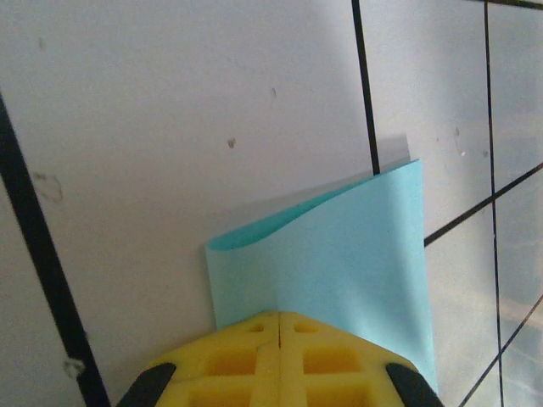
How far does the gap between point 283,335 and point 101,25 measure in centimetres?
7.4

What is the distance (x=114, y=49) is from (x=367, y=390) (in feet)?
0.26

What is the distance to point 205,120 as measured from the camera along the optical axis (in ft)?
0.26

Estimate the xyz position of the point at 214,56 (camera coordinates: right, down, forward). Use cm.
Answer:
(-1.3, -3.5, 7.9)

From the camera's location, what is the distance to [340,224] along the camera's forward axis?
108 millimetres

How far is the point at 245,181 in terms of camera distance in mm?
87

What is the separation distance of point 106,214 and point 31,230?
0.50 inches

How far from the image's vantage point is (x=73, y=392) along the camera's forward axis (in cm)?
6.6

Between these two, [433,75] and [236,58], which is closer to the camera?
[236,58]

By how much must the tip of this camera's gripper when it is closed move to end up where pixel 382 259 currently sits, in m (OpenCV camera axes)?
(0.040, -0.014, 0.030)

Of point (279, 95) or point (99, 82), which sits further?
point (279, 95)

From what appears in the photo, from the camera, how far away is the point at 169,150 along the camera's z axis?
7.4 cm

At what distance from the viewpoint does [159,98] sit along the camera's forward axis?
0.236ft

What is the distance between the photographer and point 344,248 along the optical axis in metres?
0.11

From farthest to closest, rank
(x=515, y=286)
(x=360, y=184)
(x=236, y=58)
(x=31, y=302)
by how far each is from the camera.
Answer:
1. (x=515, y=286)
2. (x=360, y=184)
3. (x=236, y=58)
4. (x=31, y=302)

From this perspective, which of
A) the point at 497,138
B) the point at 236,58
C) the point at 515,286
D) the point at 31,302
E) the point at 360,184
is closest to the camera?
the point at 31,302

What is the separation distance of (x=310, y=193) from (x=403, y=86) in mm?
61

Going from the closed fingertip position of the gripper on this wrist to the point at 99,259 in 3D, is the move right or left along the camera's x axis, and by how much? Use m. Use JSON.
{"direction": "left", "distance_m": 0.036}

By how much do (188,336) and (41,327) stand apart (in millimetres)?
31

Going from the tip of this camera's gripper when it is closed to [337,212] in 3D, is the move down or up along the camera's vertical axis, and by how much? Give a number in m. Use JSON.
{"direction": "up", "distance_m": 0.032}

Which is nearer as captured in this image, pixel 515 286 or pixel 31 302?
pixel 31 302

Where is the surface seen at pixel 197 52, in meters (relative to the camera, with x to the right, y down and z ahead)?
(-0.017, -0.035, 0.076)

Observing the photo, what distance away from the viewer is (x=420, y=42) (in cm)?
13.0

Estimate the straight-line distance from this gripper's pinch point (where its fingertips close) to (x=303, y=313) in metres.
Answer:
0.01

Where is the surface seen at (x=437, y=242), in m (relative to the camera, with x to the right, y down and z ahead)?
(0.075, 0.016, 0.149)

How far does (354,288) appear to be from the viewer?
114 millimetres

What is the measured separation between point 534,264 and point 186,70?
0.879ft
